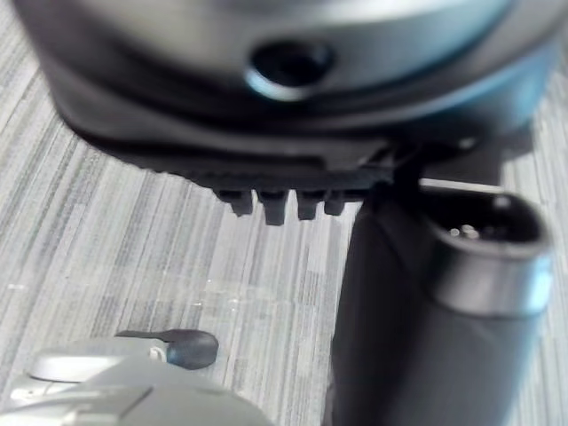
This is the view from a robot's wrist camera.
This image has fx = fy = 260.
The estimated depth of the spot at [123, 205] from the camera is 19.3 in.
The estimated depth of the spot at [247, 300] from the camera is 20.9 in.
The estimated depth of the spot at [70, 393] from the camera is 5.1 in.
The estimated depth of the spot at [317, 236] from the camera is 23.8 in.
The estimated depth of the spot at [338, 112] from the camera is 1.6 in.
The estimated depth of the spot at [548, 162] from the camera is 37.9 in.
